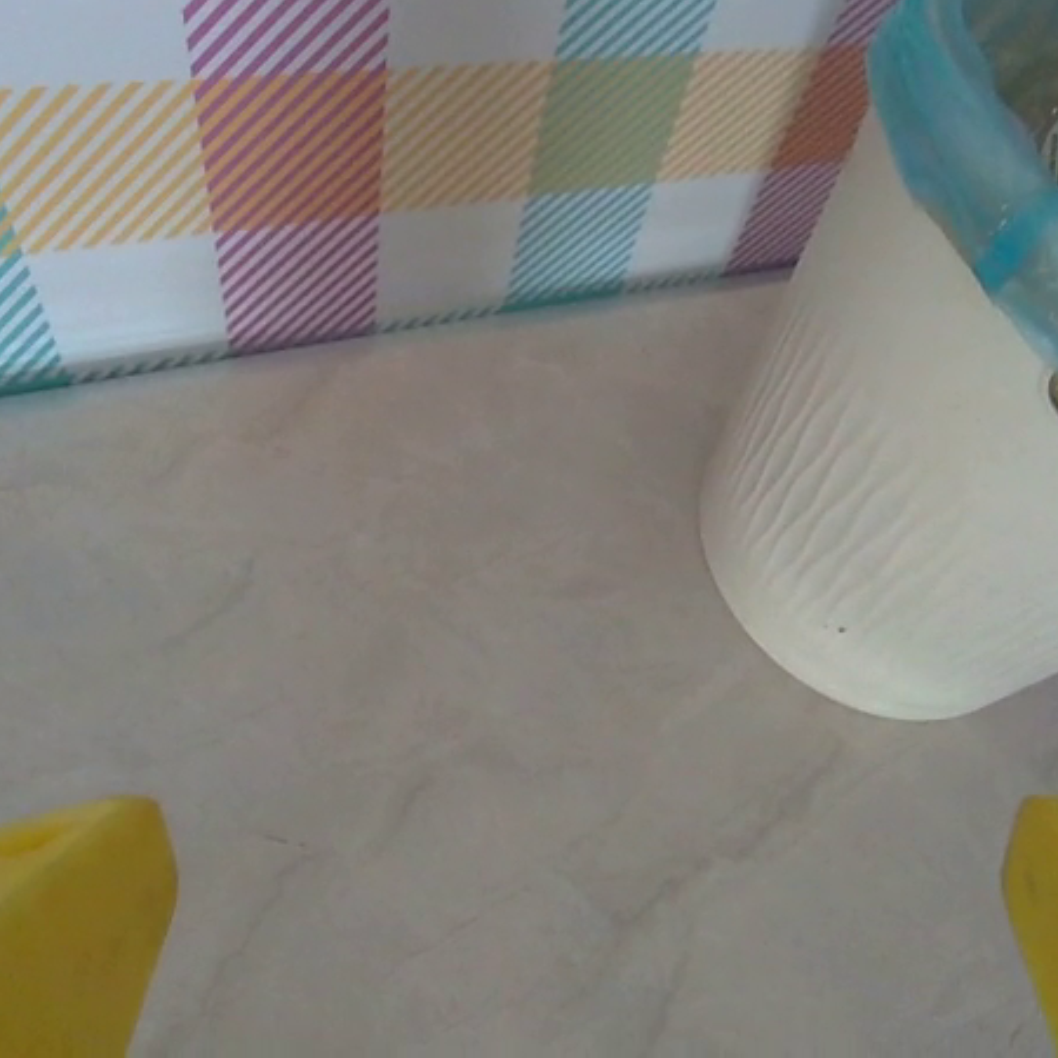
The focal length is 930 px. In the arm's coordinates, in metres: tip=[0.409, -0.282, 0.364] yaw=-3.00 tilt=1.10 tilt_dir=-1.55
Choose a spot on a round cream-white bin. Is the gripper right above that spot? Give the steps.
Round cream-white bin: pixel (878, 518)
Going straight down, the gripper lands: below the picture
Gap right in the picture ≈ 0.169 m
Gap up in the picture ≈ 0.190 m
Picture right, in the arm's axes = (cos(yaw), sin(yaw)) = (cos(-3.00), sin(-3.00)) = (-0.990, -0.141)
Picture up, in the arm's axes = (-sin(yaw), cos(yaw)) = (0.141, -0.990)
Move = gap right × picture right + gap up × picture up = 0.169 × (-0.990, -0.141) + 0.190 × (0.141, -0.990) = (-0.141, -0.212) m
Goal = tip + move = (0.409, -0.282) + (-0.141, -0.212) = (0.268, -0.494) m
Length of the move = √((-0.141)² + (-0.212)²) = 0.255 m
Lined up (within 0.02 m)? 0.255 ≥ 0.02, so no
